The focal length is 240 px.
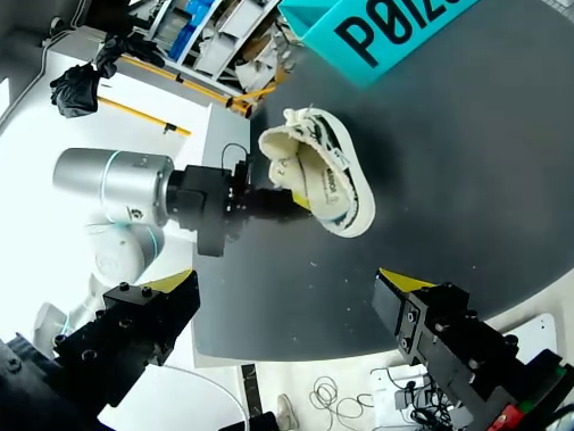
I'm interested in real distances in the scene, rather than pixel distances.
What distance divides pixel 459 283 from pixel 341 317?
0.17 m

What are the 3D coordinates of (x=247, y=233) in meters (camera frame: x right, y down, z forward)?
(-0.095, 0.044, 0.570)

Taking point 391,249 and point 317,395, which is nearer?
point 391,249

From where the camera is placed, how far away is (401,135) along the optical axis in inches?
11.90

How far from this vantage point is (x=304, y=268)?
0.40 metres

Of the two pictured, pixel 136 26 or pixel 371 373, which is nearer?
pixel 371 373

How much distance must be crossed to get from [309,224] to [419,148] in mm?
219

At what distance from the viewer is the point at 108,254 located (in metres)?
0.26

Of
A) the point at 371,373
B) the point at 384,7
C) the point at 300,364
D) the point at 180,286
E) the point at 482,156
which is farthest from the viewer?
the point at 300,364

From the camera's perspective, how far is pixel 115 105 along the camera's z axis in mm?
1163

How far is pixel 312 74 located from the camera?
510 mm

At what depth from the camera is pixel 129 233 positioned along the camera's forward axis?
28.3 cm

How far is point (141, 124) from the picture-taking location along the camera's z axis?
5.493 ft

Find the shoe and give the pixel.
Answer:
[319, 165]

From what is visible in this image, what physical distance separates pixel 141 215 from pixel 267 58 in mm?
2333

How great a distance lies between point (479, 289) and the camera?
0.19 metres

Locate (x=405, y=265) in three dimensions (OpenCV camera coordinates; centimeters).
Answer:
(14.5, 6.5, 26.7)

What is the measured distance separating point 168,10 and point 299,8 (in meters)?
2.36
